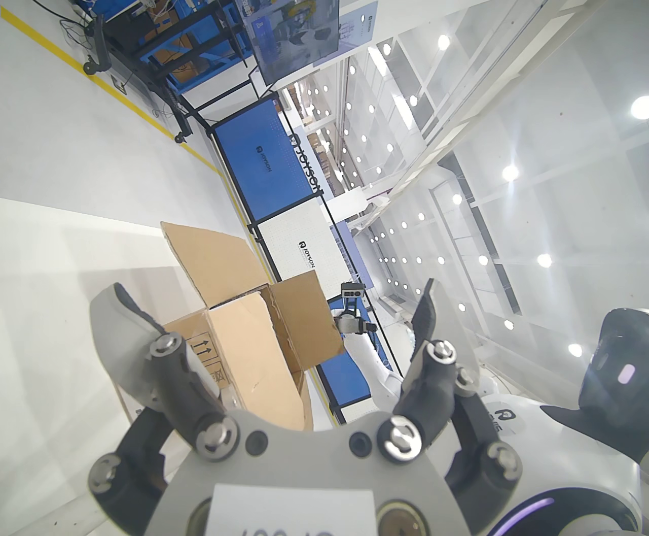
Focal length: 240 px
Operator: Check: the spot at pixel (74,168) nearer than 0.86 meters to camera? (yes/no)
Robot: no
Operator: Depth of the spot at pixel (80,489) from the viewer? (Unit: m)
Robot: 0.20 meters
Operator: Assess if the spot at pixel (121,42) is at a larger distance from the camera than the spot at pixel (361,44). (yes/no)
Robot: no
